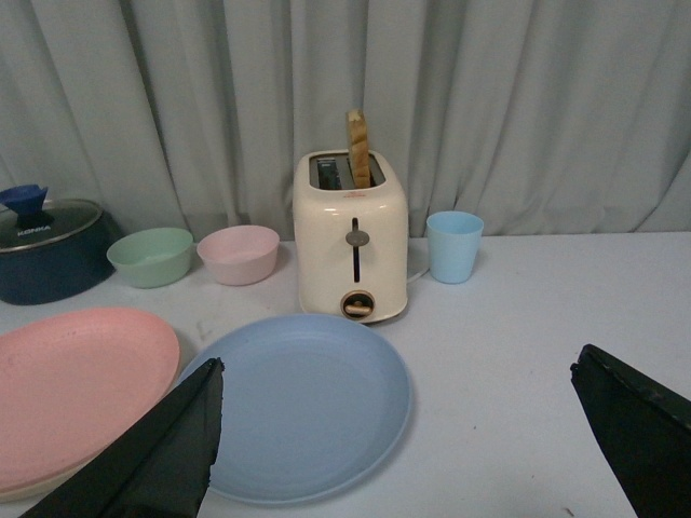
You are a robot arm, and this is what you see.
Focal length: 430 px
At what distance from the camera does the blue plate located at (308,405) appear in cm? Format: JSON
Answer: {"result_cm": 42.8}
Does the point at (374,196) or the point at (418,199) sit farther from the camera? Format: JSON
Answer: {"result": "point at (418,199)"}
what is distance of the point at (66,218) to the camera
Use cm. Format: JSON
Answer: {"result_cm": 64.0}
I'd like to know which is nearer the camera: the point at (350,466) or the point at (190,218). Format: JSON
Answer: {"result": "point at (350,466)"}
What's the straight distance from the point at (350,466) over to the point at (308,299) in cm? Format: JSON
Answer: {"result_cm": 21.5}
